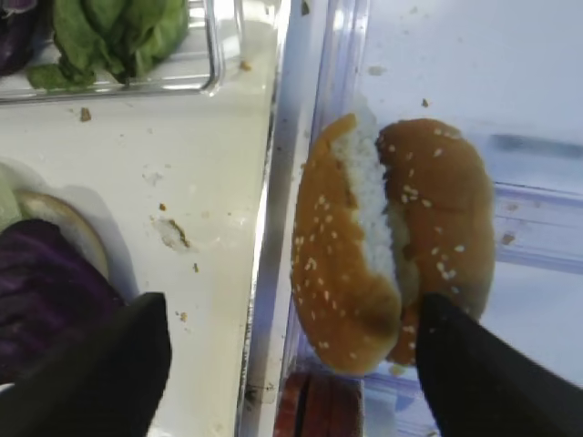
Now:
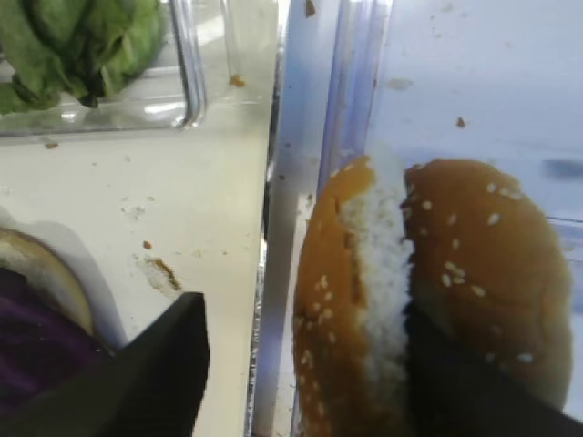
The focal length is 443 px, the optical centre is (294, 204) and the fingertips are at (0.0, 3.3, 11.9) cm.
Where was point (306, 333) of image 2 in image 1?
[309, 245]
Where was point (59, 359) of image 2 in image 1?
[83, 300]
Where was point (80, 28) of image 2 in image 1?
[120, 19]
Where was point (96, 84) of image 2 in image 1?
[130, 64]
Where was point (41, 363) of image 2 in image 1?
[68, 302]
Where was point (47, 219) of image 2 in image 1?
[76, 184]
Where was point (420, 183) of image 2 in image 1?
[387, 134]
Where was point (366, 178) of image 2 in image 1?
[349, 123]
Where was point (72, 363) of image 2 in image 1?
[93, 305]
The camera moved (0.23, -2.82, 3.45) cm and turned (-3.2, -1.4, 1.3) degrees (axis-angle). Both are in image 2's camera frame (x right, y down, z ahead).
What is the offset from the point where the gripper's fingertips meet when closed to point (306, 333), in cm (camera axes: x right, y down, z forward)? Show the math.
In image 1: (309, 245)
Lens distortion: small
Without the rotation = (309, 245) rotated by (3.2, 1.4, -1.3) degrees = (320, 220)
Shift in y = 220 − 333 = -113 px
Pixels from centre = 220 − 204 = 16 px
Depth = (focal length × move down − pixels from centre × move ahead) ÷ shift = (443 × (-2.82) − 16 × 3.45) ÷ (-113) = (-1249.26 − 55.2) ÷ (-113) = -1304.46 ÷ (-113) = 11.5 cm
Right of the camera = (x − centre x) × depth ÷ focal length = (306 − 294) × 11.5 ÷ 443 = 0.3 cm
Down from the camera = (y − centre y) × depth ÷ focal length = (333 − 204) × 11.5 ÷ 443 = 3.3 cm
Offset = (right, down, depth) − fingertips = (0.3, 3.3, 11.5) − (0.0, 3.3, 11.9) = (0.3, 0.0, -0.4) cm
Between the fingers? yes
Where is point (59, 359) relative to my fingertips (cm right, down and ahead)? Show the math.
In image 1: (83, 300)
Lens distortion: small
Without the rotation = (83, 300) rotated by (3.2, 1.4, -1.3) degrees = (100, 278)
Shift in y = 278 − 359 = -81 px
Pixels from centre = 278 − 204 = 74 px
Depth = (focal length × move down − pixels from centre × move ahead) ÷ shift = (443 × (-2.82) − 74 × 3.45) ÷ (-81) = (-1249.26 − 255.3) ÷ (-81) = -1504.56 ÷ (-81) = 18.6 cm
Right of the camera = (x − centre x) × depth ÷ focal length = (59 − 294) × 18.6 ÷ 443 = -9.9 cm
Down from the camera = (y − centre y) × depth ÷ focal length = (359 − 204) × 18.6 ÷ 443 = 6.5 cm
Offset = (right, down, depth) − fingertips = (-9.9, 6.5, 18.6) − (0.0, 3.3, 11.9) = (-9.9, 3.2, 6.7) cm
Between the fingers? no
